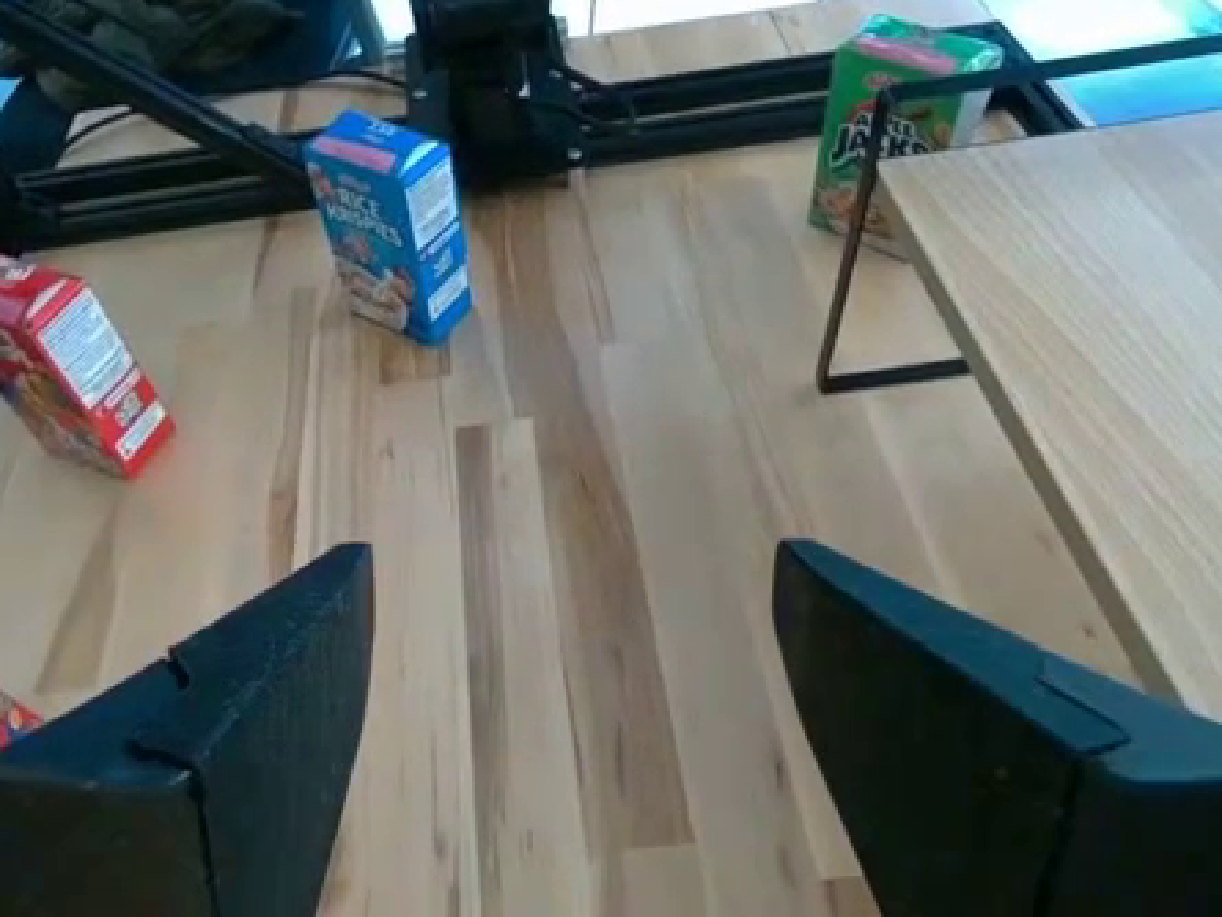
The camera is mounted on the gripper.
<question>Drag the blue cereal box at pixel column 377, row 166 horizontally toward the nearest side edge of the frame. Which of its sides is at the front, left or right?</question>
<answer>Left.</answer>
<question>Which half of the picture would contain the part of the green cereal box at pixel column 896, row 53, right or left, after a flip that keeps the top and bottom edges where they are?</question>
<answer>Left.</answer>
